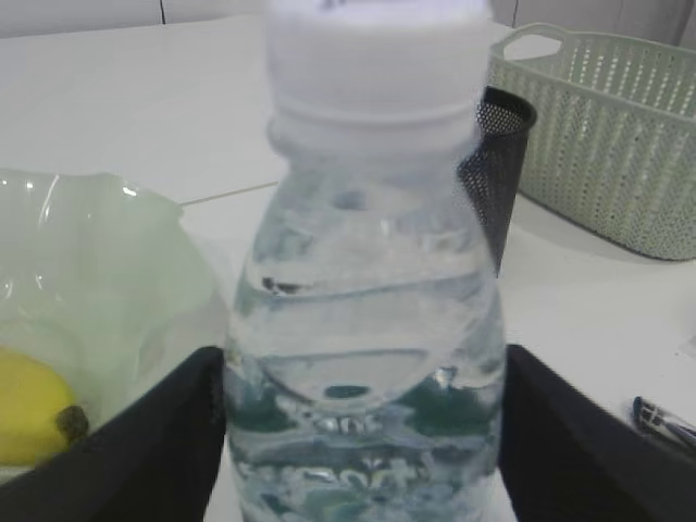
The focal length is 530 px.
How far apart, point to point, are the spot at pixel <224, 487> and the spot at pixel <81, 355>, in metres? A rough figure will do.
0.10
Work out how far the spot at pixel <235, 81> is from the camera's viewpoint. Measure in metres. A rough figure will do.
0.60
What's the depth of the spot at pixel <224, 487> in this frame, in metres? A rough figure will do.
0.19
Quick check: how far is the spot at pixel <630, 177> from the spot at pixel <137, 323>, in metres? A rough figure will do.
0.31
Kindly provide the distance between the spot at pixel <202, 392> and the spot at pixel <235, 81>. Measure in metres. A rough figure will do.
0.55
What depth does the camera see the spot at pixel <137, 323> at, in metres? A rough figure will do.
0.25
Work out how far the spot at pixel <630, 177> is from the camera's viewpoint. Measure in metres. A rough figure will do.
0.35
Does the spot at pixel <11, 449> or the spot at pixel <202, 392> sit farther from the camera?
spot at pixel <11, 449>
